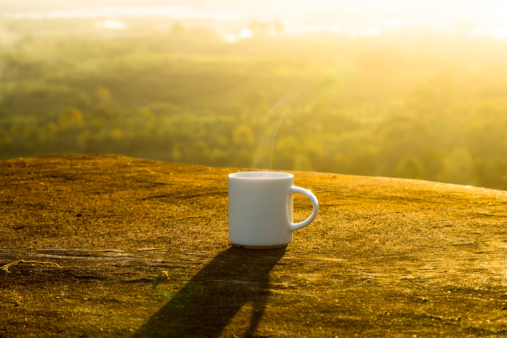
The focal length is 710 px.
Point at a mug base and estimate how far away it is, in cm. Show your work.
Location: (260, 246)
Endpoints: (231, 243), (288, 244)
Size in the image = √((288 − 231)² + (244 − 243)²) = 57 px
True size ≈ 7.5 cm
Depth = focal length × true size / size in the image = 710 × 7.5 / 57 = 93.4 cm
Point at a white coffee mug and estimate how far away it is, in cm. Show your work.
Location: (264, 209)
Endpoints: (228, 237), (297, 186)
Size in the image = √((297 − 228)² + (237 − 186)²) = 86 px
True size ≈ 11.0 cm
Depth = focal length × true size / size in the image = 710 × 11.0 / 86 = 90.8 cm
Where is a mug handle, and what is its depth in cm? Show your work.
Location: (313, 202)
Endpoints: (303, 227), (304, 189)
Size in the image = √((304 − 303)² + (227 − 189)²) = 38 px
True size ≈ 4.9 cm
Depth = focal length × true size / size in the image = 710 × 4.9 / 38 = 91.6 cm
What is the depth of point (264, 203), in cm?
90.5
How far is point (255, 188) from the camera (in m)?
0.904
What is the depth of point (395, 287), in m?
0.810
